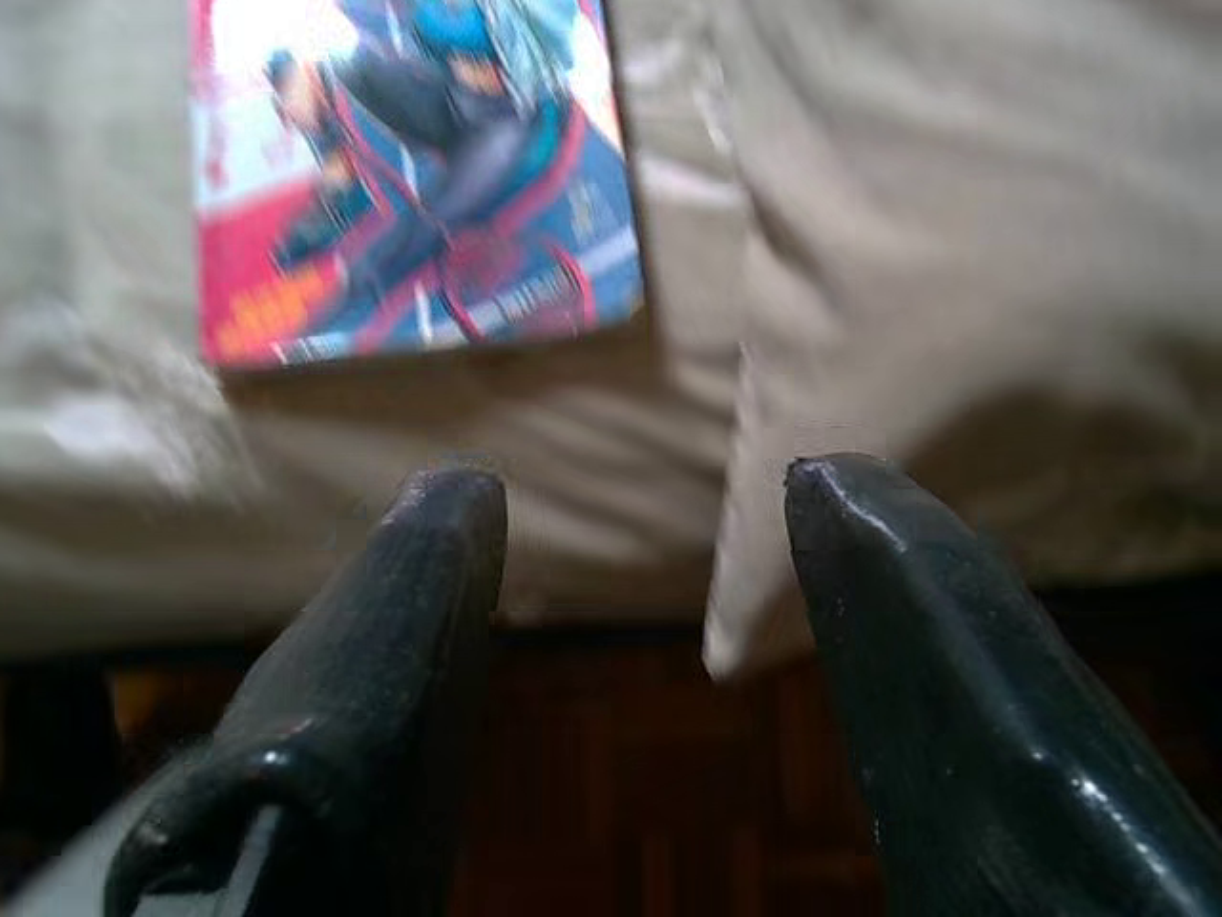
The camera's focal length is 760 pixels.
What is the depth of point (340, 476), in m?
0.277
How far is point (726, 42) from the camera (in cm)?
24.6
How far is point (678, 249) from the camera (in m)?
0.267
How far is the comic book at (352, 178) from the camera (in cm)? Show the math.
Real size ≈ 15.4 cm
Opposite edges: (194, 185), (624, 166)
Size in the image = √((624 - 194)² + (185 - 166)²) = 430 px
Depth = focal length × real size / size in the image = 760 × 15.4 / 430 = 27.2 cm
